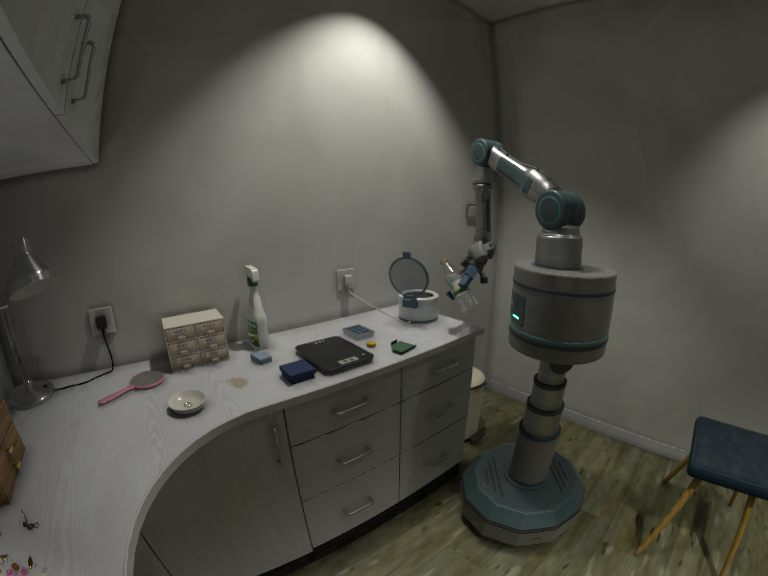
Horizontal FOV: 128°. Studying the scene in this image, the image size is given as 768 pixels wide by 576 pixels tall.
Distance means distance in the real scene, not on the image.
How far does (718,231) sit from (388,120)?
1.620 meters

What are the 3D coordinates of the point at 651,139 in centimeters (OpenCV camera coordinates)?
(129.9, -72.1, 120.6)

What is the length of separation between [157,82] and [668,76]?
2.142m

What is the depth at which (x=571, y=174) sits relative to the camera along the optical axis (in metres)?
1.597

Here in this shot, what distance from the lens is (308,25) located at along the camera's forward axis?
3.448 feet

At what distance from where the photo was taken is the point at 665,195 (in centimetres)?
121.6

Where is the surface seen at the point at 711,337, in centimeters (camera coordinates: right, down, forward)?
(156.4, 23.6, 110.2)

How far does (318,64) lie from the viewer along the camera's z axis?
1.123 metres

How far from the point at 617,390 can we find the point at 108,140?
247.6cm

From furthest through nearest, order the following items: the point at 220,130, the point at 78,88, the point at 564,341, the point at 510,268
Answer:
the point at 510,268 > the point at 220,130 > the point at 564,341 > the point at 78,88

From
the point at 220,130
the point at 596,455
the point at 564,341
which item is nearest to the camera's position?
the point at 564,341

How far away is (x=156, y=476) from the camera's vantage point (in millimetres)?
467

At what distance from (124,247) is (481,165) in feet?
4.121

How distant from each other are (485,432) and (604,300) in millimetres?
1218

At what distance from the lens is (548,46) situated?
1.485 metres

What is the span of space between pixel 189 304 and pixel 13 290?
23.69 inches

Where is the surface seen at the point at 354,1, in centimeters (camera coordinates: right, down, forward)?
(-12.9, -125.4, 113.8)

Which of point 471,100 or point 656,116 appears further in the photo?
point 471,100

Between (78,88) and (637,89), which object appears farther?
(637,89)

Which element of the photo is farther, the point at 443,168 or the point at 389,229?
the point at 443,168

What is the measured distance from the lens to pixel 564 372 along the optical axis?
984mm

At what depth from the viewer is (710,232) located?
1062 millimetres

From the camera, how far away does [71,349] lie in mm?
755
